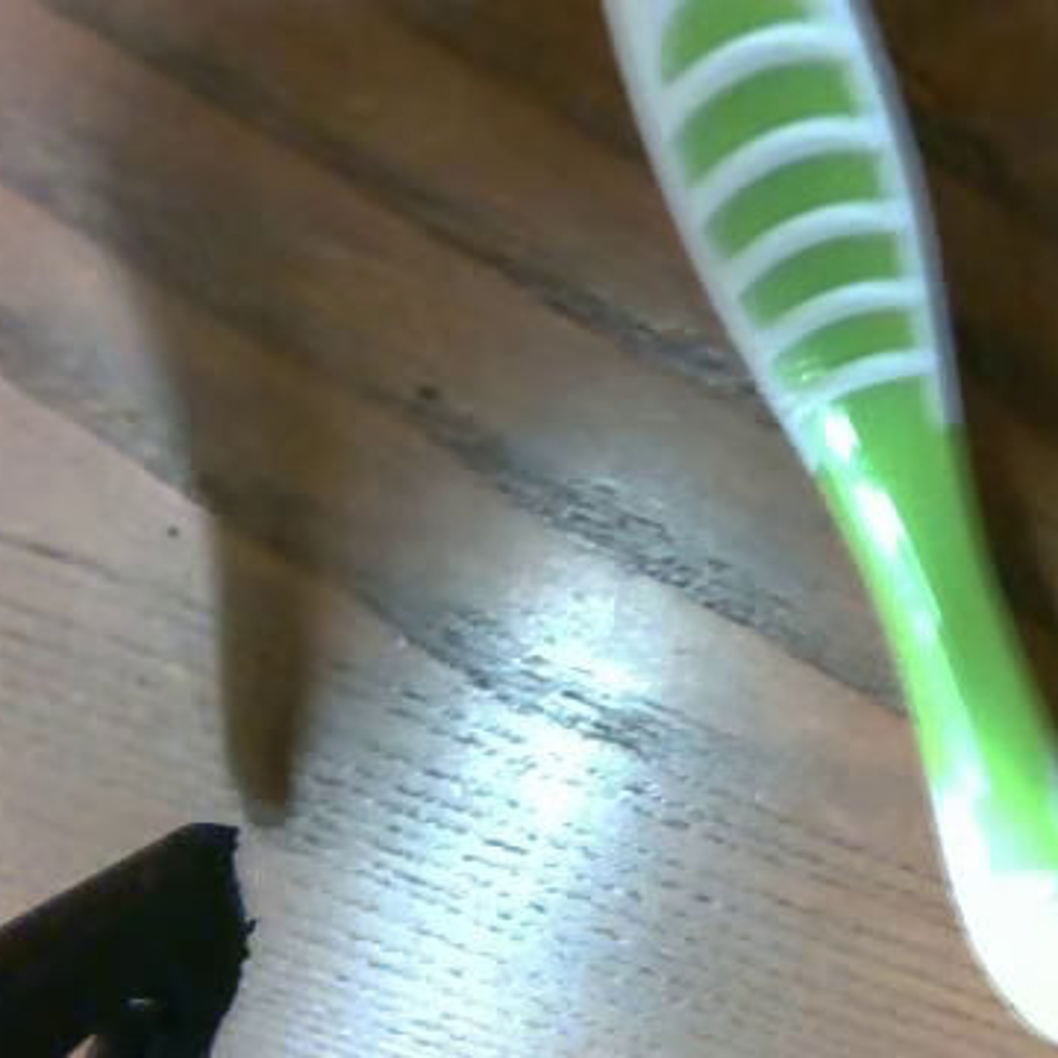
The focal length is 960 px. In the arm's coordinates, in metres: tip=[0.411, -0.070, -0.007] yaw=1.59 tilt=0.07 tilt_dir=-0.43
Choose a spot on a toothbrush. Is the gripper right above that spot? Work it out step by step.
Toothbrush: pixel (774, 133)
Spot straight below the gripper: (663, 832)
Gap right in the image ≈ 0.006 m
Gap up in the image ≈ 0.069 m
Image right, in the arm's axes = (cos(yaw), sin(yaw)) = (cos(1.59), sin(1.59)) = (-0.019, 1.000)
Image up, in the arm's axes = (-sin(yaw), cos(yaw)) = (-1.000, -0.019)
Move = gap right * image right + gap up * image up = 0.006 * (-0.019, 1.000) + 0.069 * (-1.000, -0.019) = (-0.069, 0.005) m
Goal = tip + move = (0.411, -0.070) + (-0.069, 0.005) = (0.342, -0.065) m
Length of the move = sqrt((-0.069)^2 + 0.005^2) = 0.069 m
Lined up (within 0.02 m)? 0.069 >= 0.02, so no
